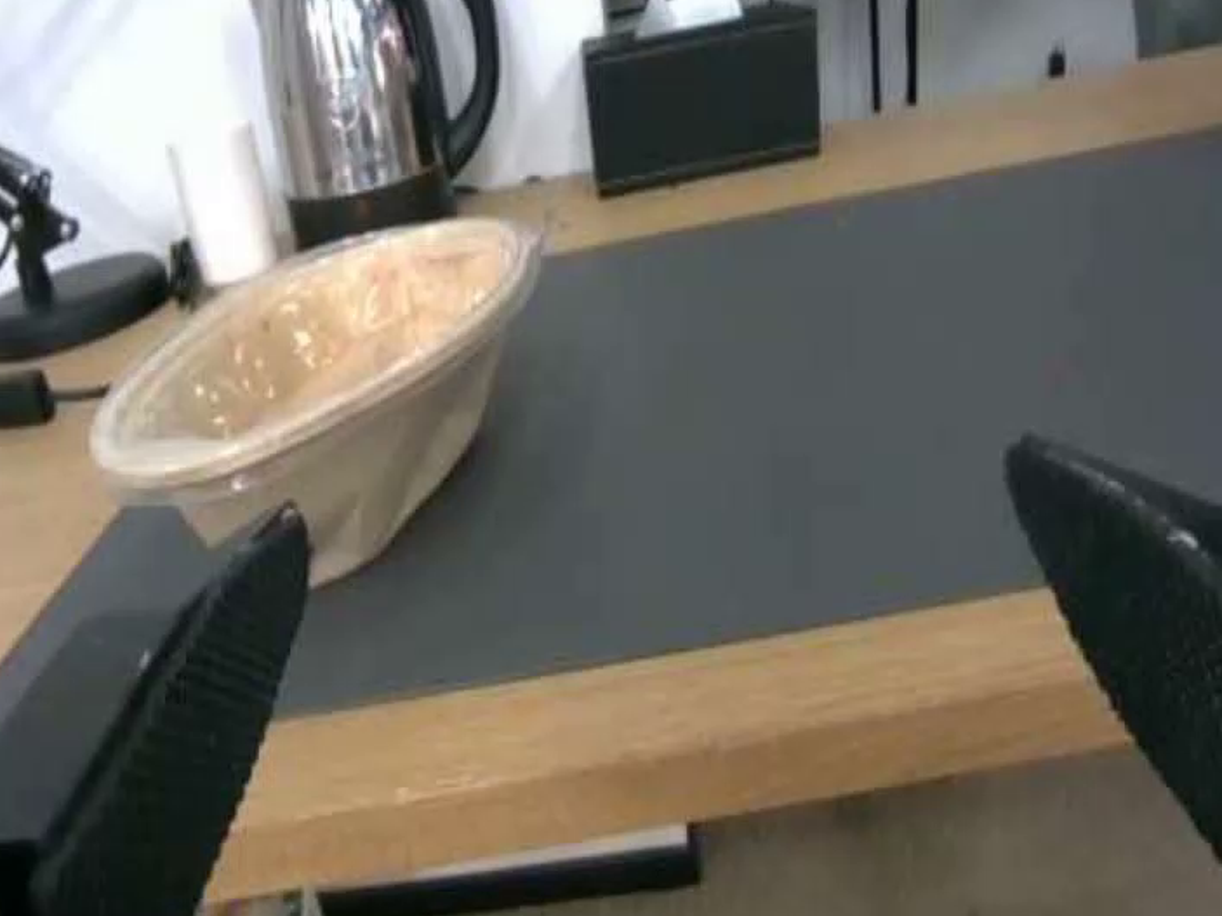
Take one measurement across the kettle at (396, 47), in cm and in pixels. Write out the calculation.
Actual size ≈ 20.1 cm
Edges: (262, 63), (495, 36)
Size in the image = sqrt((495 - 262)^2 + (63 - 36)^2) = 235 px
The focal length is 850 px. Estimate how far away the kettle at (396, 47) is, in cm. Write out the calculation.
Distance from the camera = focal length * actual size / size in the image = 850 * 20.1 / 235 = 72.7 cm
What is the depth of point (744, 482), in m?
0.327
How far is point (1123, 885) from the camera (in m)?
1.033
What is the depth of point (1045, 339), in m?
0.380
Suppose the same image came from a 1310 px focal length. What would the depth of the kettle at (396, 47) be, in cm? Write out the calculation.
Distance from the camera = focal length * actual size / size in the image = 1310 * 20.1 / 235 = 112.0 cm
